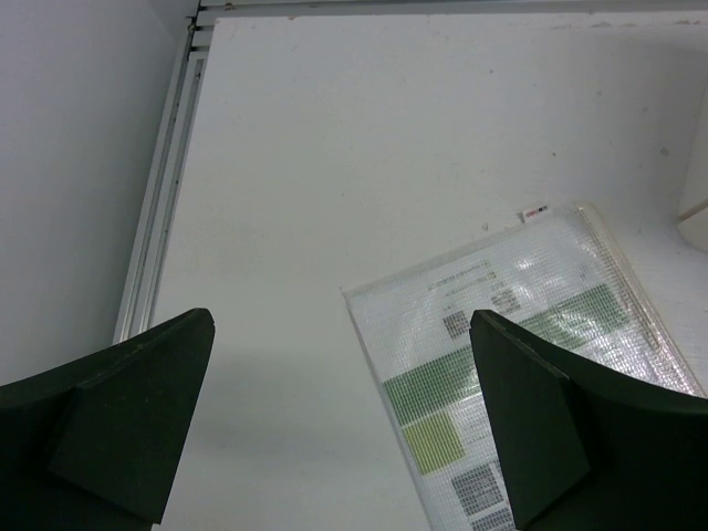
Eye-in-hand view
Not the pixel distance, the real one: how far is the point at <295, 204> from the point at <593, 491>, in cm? 37.3 centimetres
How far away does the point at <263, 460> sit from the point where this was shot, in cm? 35.8 centimetres
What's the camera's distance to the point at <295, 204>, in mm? 418 millimetres
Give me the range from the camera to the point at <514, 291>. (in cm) 37.0 centimetres
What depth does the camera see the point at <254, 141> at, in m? 0.444 metres
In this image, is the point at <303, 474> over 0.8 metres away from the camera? no
